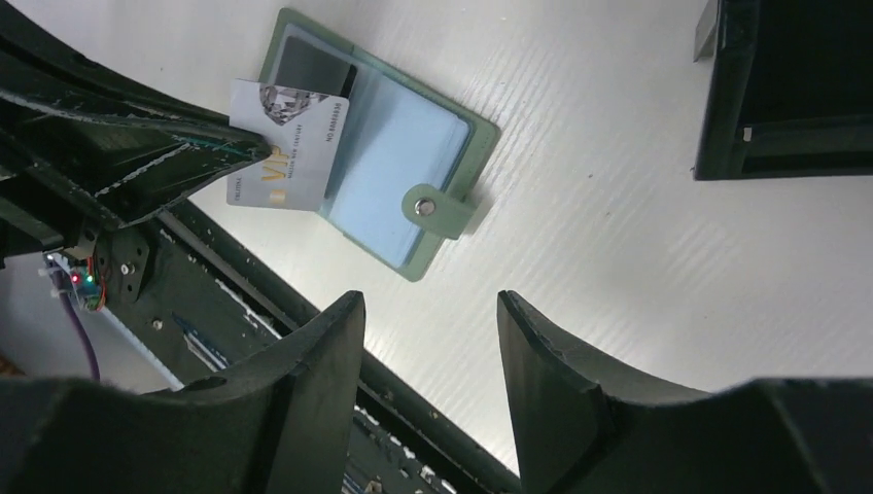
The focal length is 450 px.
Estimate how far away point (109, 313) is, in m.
0.41
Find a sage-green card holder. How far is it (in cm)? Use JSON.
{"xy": [416, 143], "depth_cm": 24.6}
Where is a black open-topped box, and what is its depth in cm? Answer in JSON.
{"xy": [790, 110], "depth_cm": 15.1}
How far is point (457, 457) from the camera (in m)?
0.29
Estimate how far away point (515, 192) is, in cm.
23.7
